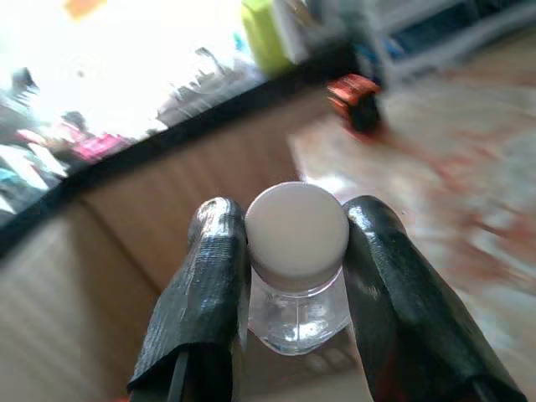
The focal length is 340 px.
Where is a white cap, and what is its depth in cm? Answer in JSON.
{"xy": [296, 222], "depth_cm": 9.0}
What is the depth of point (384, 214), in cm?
8.6
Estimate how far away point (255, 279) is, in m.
0.11
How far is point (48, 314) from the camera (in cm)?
88.5
